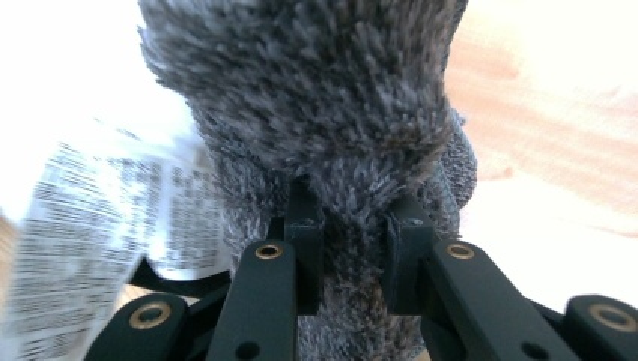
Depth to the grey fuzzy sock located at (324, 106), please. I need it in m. About 0.075 metres.
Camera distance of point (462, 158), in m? 0.139 metres, roughly.
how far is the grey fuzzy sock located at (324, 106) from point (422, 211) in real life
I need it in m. ~0.034 metres
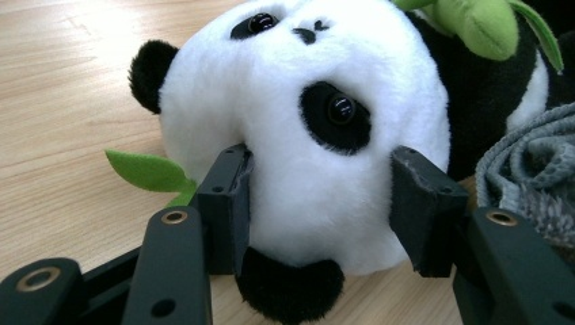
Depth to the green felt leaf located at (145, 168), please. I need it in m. About 0.130 metres.
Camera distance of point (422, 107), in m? 0.100 metres, roughly.
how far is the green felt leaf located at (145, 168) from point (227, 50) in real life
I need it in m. ~0.062 metres
